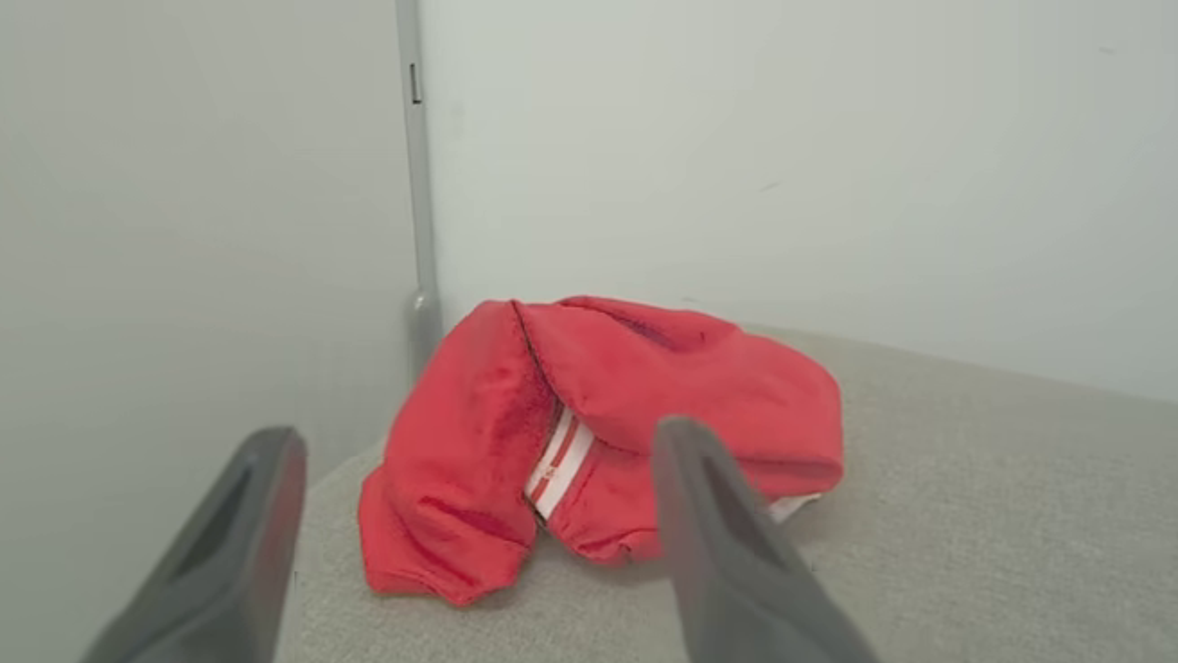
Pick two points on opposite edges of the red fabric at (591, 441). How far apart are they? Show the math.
True span ≈ 10.7 cm
Edges: (556, 301), (622, 561)
Apparent span = √((622 − 556)² + (561 − 301)²) = 268 px
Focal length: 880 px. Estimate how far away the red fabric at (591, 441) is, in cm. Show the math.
Distance = focal length × true span / apparent span = 880 × 10.7 / 268 = 35.1 cm
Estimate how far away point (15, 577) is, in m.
0.607
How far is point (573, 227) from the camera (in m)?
0.831
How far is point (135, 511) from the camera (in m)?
0.682
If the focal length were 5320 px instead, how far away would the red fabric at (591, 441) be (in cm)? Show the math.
Distance = focal length × true span / apparent span = 5320 × 10.7 / 268 = 212.4 cm
